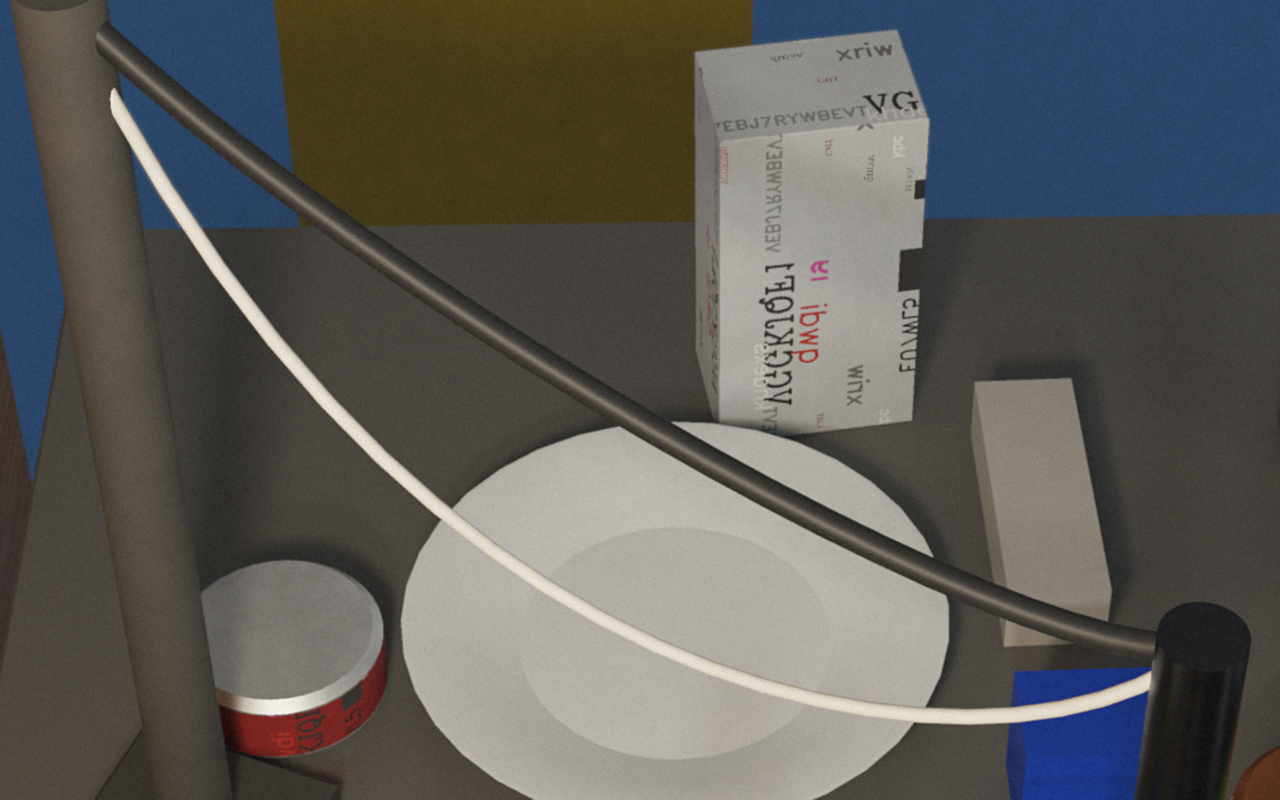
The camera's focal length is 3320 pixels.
1. For a 19 centimetres opening, is the box at (809, 232) narrow enough?
yes
2. I want to know how far the block at (1038, 500) is from the camera. Reply in plain English.
Somewhere near 141 centimetres.
